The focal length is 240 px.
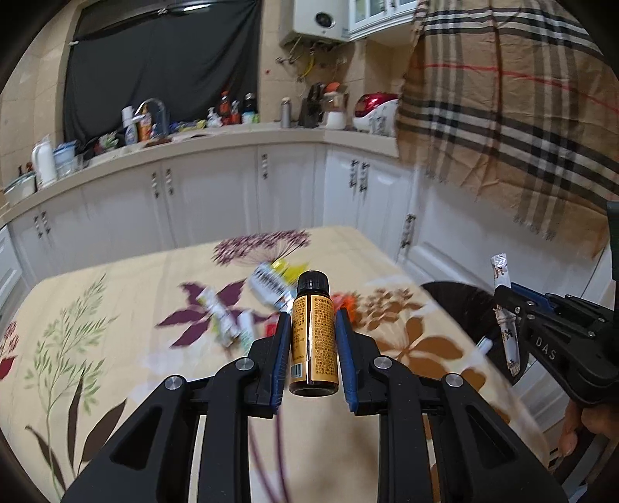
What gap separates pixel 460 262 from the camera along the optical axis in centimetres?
56.7

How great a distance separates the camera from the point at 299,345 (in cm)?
10.6

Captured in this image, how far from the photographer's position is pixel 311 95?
120.3 centimetres

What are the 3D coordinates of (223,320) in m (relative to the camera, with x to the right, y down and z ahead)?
(-0.092, 0.063, 0.229)

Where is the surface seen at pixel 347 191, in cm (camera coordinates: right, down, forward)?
(15.5, -30.1, 101.1)

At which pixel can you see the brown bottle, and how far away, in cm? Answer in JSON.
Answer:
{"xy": [312, 340], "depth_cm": 10.7}

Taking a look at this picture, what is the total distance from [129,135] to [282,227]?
1223mm

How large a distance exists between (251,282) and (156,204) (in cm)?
90.3

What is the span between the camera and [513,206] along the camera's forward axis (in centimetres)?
34.7

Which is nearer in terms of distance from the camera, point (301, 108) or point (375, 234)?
point (375, 234)

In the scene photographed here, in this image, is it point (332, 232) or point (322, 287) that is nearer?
point (322, 287)

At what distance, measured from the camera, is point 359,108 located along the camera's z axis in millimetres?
1014

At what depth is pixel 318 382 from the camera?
3.70 inches

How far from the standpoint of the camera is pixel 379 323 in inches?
9.95

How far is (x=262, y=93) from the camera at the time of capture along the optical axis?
4.168 feet

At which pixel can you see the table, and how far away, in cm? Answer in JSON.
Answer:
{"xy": [116, 309], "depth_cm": 24.2}

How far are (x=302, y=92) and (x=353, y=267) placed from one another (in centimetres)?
152.9

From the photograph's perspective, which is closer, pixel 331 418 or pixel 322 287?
pixel 322 287

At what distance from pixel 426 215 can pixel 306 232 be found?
1.385 ft
